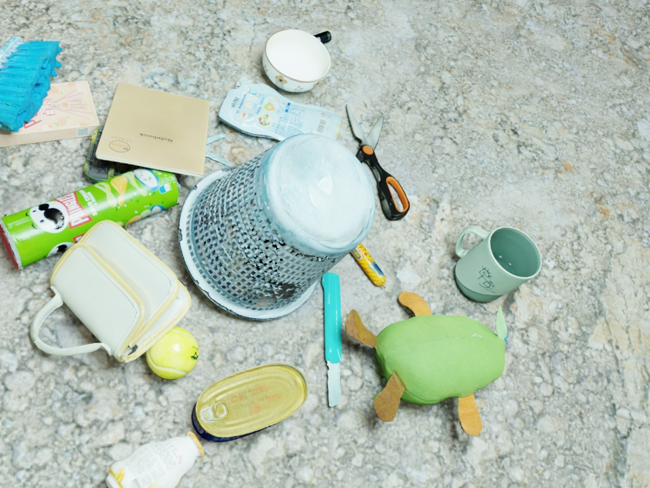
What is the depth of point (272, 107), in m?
0.980
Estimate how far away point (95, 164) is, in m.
0.872
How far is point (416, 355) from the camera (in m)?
0.797
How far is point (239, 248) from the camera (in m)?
0.879
